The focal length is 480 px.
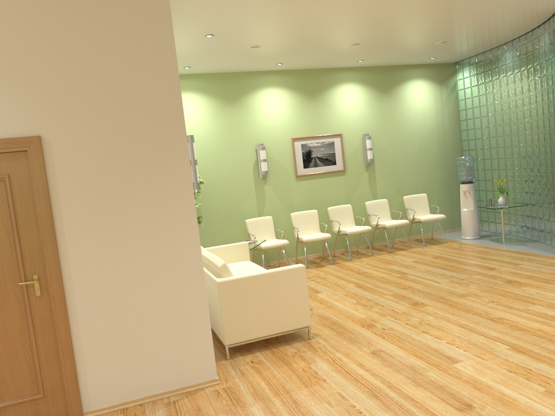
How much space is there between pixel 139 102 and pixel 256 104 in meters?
4.71

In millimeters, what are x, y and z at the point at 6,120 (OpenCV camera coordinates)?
(-1891, -610, 3350)

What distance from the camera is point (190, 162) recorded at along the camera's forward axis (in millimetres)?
4214

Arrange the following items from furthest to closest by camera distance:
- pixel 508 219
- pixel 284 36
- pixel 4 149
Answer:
pixel 508 219 → pixel 284 36 → pixel 4 149

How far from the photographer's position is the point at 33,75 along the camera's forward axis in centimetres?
339

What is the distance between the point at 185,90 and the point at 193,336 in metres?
4.97

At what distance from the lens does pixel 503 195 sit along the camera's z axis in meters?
8.22

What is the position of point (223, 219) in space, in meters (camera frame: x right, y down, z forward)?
(-0.92, 0.20, 8.10)

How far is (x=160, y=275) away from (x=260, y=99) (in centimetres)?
511

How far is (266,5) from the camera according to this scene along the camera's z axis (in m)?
4.90

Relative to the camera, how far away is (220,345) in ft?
15.8

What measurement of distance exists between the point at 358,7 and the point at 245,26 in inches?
50.8

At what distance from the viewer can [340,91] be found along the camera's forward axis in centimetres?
873

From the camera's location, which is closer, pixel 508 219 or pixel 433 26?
pixel 433 26

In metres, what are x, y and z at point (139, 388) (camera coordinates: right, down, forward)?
(-1.08, 1.41, 3.74)

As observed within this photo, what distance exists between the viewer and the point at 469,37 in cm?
742

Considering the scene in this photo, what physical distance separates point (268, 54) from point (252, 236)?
2.90 metres

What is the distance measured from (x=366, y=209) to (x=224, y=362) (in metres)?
5.30

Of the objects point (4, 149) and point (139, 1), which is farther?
point (139, 1)

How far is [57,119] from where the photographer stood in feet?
11.3

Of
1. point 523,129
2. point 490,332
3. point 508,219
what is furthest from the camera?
point 508,219

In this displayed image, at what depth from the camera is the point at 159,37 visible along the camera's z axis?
3670 millimetres

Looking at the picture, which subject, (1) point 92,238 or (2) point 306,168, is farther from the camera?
(2) point 306,168
